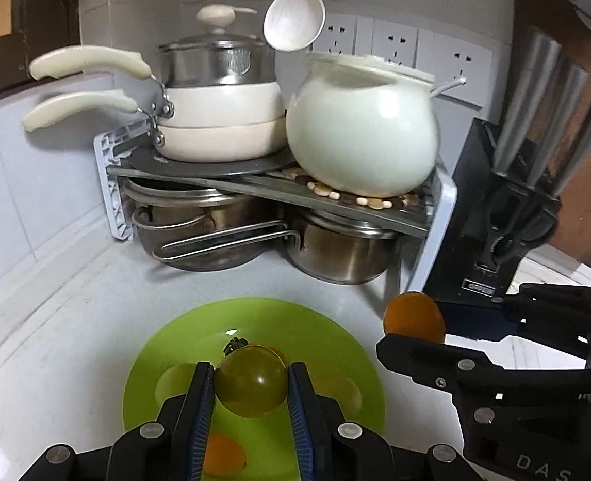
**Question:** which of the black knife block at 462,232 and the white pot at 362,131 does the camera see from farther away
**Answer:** the black knife block

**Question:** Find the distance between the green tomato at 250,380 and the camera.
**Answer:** roughly 10.3 centimeters

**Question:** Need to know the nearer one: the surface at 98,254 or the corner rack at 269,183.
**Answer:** the corner rack at 269,183

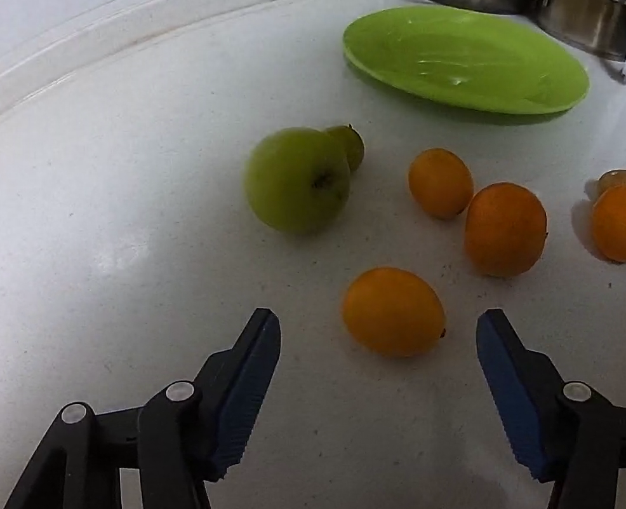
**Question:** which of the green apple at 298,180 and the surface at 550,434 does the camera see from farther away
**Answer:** the green apple at 298,180

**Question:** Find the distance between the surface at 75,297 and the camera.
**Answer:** roughly 17.9 centimeters

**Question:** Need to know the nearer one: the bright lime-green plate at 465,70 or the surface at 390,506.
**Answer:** the surface at 390,506

